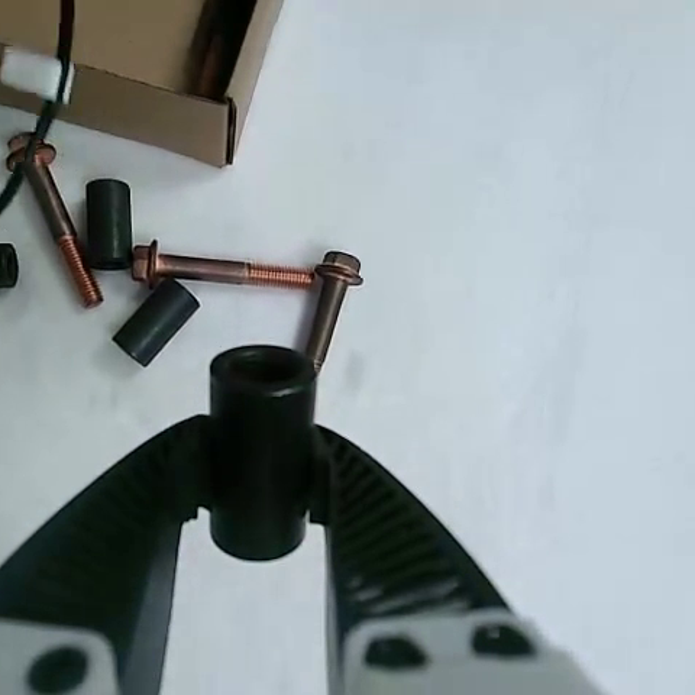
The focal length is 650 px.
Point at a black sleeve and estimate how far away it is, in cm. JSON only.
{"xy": [261, 442], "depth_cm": 11.8}
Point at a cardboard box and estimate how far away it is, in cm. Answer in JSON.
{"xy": [80, 77], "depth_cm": 23.6}
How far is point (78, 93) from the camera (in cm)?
24.7
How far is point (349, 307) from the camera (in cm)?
26.9
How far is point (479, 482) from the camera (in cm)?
26.2
